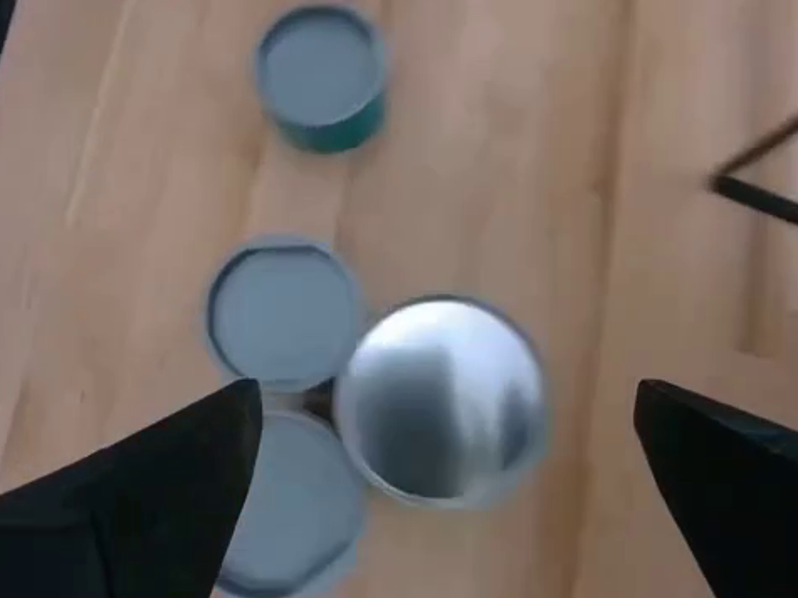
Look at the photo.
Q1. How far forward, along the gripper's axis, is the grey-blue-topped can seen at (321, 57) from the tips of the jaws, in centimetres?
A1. 19.1 centimetres.

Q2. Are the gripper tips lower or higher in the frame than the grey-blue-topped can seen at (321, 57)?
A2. In the frame, the gripper tips appear lower than the grey-blue-topped can seen at (321, 57).

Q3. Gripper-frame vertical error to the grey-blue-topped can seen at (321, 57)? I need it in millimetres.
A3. It's 75 millimetres up.

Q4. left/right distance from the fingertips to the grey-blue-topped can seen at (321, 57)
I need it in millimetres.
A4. Approximately 51 millimetres to the left.

